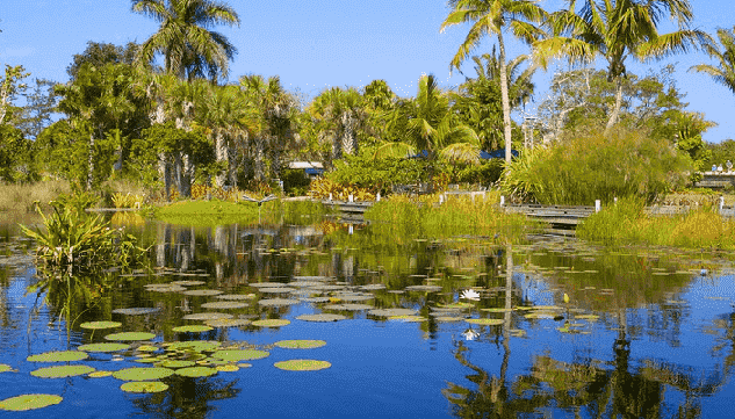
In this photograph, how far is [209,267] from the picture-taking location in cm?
1376

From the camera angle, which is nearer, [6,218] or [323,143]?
[6,218]

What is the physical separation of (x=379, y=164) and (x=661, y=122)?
2812 cm

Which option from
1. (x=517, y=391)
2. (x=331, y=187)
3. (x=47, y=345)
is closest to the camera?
(x=517, y=391)

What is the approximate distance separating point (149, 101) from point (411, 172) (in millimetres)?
16249

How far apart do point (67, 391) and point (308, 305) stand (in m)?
4.23

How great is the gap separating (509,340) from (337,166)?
112 feet

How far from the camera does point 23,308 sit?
9.14 metres

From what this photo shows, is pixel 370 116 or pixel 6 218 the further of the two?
pixel 370 116

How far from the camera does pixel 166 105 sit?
147ft

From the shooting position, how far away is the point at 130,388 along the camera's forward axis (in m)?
5.47

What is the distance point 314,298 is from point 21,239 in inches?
515

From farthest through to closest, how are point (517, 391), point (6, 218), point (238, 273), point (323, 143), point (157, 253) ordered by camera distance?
point (323, 143) → point (6, 218) → point (157, 253) → point (238, 273) → point (517, 391)

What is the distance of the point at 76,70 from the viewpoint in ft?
204

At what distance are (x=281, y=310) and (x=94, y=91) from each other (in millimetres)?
37865

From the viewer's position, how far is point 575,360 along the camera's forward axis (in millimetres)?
6548

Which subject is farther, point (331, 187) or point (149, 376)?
point (331, 187)

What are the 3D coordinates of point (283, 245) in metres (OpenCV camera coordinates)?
(-1.92, 0.83, 18.55)

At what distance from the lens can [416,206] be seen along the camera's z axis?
85.9 feet

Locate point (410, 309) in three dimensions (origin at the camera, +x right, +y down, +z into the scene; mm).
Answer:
(486, 1130, 9167)

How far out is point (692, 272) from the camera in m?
12.7

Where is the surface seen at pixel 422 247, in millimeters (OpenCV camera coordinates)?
(1186, 833, 17615)

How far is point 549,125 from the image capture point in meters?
49.8
